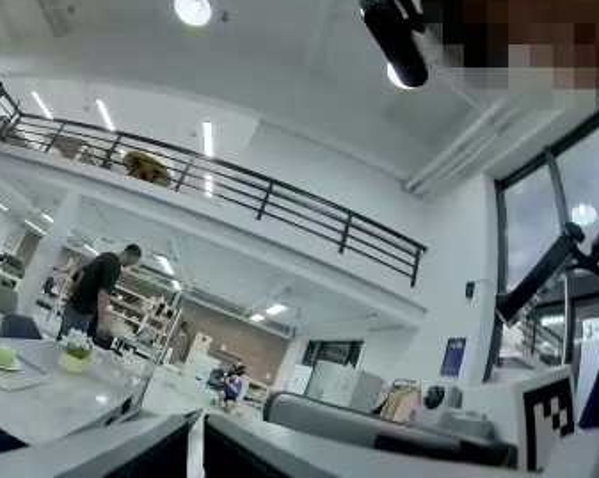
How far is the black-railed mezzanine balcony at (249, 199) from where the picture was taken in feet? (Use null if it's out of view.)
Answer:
13.3 feet
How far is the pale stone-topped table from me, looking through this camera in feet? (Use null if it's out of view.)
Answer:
2.1 feet
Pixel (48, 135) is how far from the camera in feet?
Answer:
11.5 feet
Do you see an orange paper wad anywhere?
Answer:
No
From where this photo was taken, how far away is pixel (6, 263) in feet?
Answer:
14.4 feet
